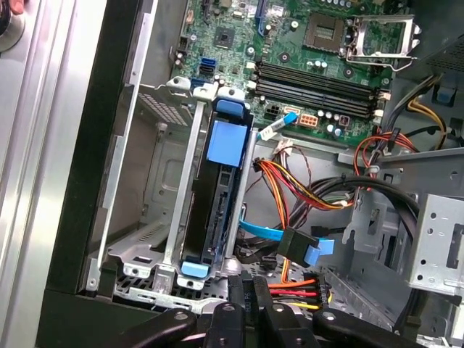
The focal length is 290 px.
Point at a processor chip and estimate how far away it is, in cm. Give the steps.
Pixel: (324, 30)
Edge pixels: (307, 29), (342, 36)
Size in pixels = √((342 − 307)² + (36 − 29)²) = 36 px
True size ≈ 4.1 cm
Depth = focal length × true size ÷ size in pixels = 290 × 4.1 ÷ 36 = 33.0 cm
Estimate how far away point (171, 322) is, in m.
0.100
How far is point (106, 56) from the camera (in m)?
0.165
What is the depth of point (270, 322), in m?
0.098
